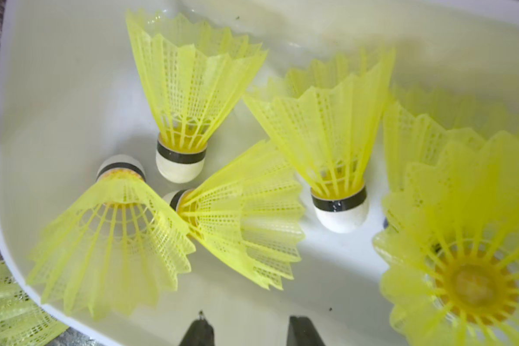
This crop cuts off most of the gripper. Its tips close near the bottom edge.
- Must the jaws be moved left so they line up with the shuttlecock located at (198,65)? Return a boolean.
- true
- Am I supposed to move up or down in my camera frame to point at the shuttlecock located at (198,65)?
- up
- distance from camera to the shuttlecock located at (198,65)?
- 5.1 in
